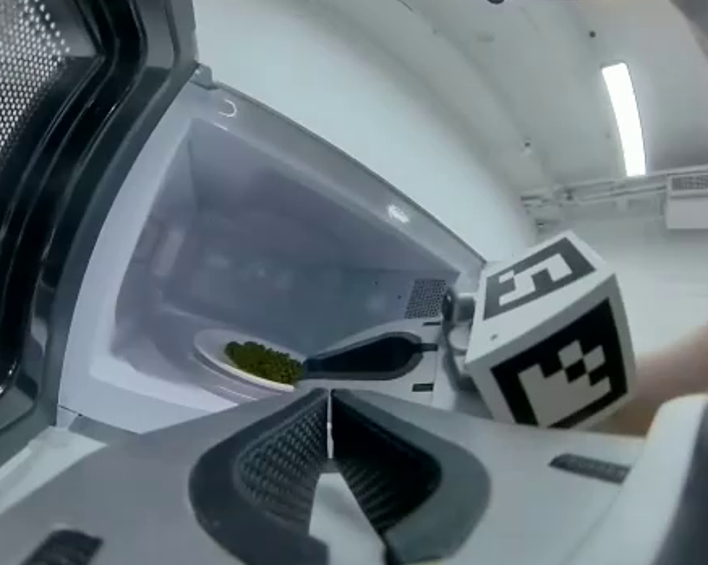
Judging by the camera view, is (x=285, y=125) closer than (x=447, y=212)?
Yes

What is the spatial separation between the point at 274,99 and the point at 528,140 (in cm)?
255.6

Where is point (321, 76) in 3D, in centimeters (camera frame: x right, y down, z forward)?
(-17.9, -138.6, 133.3)

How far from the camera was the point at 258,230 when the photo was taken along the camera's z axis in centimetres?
37.9

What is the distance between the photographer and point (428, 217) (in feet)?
0.741

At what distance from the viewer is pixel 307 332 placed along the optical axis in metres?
0.439

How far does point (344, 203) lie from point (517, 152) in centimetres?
308.0

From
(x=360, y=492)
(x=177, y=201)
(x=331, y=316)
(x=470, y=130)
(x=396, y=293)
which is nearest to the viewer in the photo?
(x=360, y=492)

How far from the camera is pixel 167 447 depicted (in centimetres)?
5.0

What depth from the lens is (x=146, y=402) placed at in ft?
0.363

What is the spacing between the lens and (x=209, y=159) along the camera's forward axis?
162 millimetres

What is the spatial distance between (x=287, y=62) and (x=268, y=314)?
1696 millimetres

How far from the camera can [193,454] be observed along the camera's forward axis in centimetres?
5.0

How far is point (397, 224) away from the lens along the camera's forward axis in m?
0.208

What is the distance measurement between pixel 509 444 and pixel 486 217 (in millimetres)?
2764

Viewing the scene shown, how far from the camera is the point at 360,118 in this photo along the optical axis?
150.8 centimetres

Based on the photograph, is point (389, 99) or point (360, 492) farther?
point (389, 99)

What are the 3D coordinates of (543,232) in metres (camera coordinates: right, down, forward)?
(2.857, -0.717, 3.230)

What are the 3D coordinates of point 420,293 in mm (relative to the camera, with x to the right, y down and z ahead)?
(81, 14, 296)

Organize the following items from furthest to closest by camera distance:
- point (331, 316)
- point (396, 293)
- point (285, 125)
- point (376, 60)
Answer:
1. point (376, 60)
2. point (331, 316)
3. point (396, 293)
4. point (285, 125)

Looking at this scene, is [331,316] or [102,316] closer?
[102,316]

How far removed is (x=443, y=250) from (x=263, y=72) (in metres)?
1.650

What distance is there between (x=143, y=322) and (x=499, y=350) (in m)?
0.307
